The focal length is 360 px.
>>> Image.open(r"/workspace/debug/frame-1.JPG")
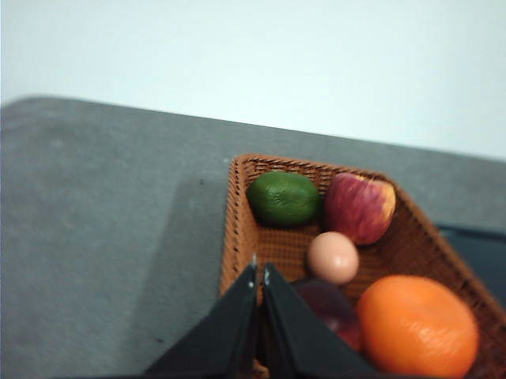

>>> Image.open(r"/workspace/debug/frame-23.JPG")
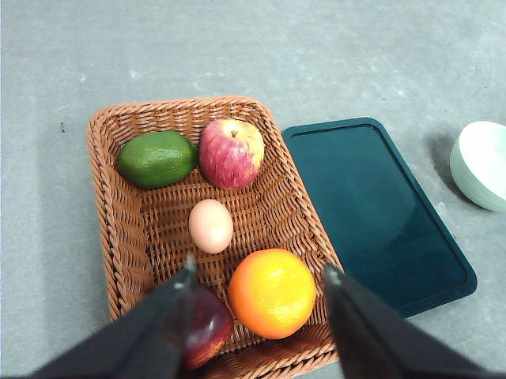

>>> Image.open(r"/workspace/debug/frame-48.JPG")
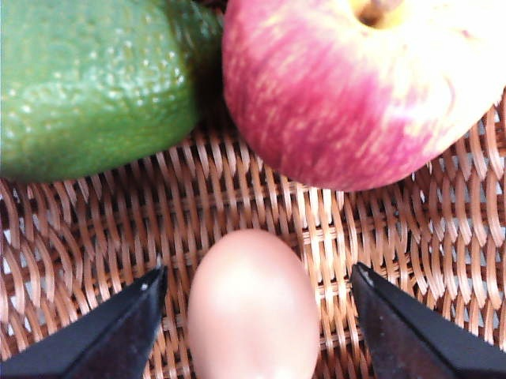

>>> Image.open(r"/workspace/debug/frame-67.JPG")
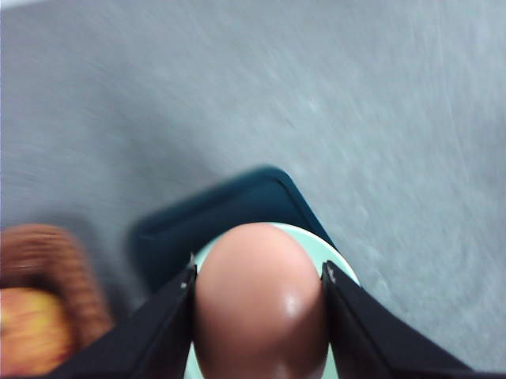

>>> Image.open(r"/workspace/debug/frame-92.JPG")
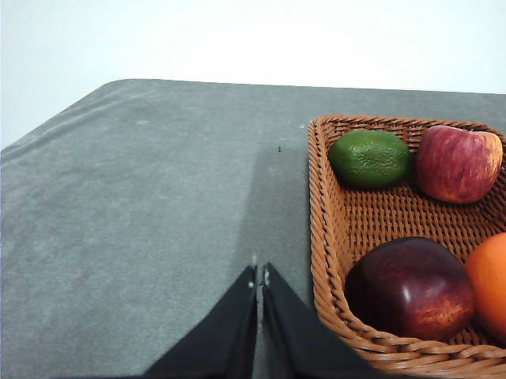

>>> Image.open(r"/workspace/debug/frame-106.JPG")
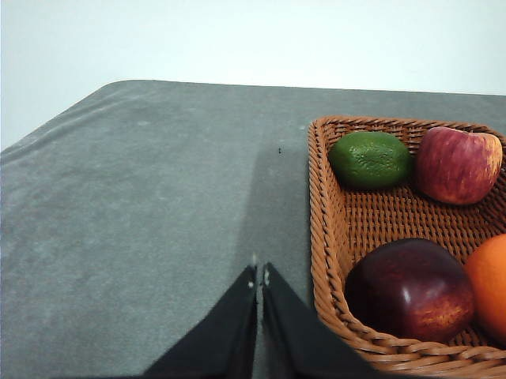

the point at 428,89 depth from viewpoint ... 701 mm.
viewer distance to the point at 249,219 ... 347 mm.
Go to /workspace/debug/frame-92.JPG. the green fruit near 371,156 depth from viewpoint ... 340 mm.
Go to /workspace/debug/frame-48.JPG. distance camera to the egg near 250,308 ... 103 mm.
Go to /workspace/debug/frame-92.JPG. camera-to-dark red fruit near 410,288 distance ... 190 mm.
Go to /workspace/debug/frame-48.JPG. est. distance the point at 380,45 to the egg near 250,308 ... 75 mm.
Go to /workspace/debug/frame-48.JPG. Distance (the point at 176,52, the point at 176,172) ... 56 mm.
